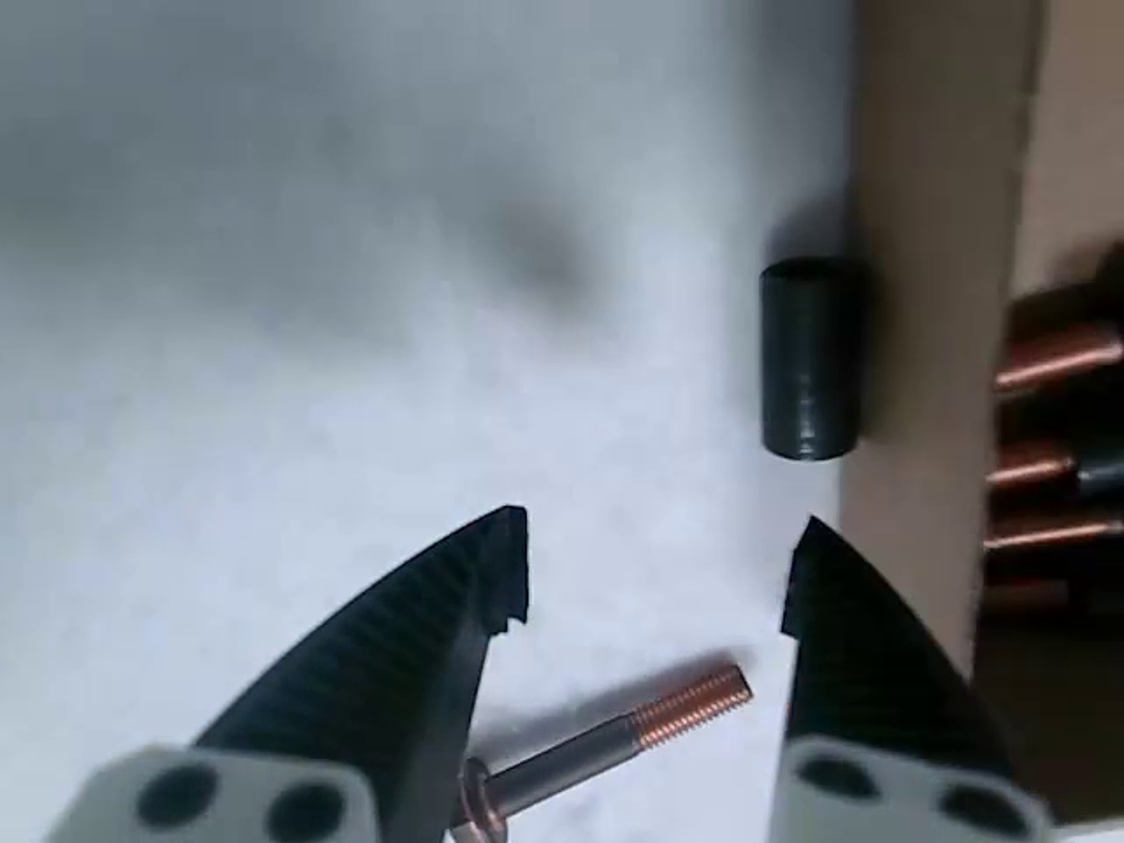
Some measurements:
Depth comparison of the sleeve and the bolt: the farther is the bolt.
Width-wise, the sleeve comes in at 1.9 cm.
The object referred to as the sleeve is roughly 3.8 cm long.
